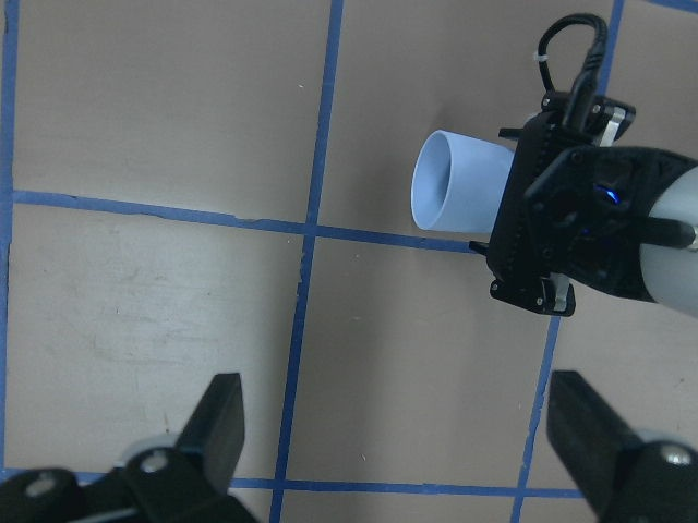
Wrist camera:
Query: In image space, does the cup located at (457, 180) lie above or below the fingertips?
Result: above
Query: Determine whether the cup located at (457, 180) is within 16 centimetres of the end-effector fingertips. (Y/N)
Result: N
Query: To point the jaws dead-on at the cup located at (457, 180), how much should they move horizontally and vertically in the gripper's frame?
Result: right: 5.5 centimetres, up: 5.1 centimetres
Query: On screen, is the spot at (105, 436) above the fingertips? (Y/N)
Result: N
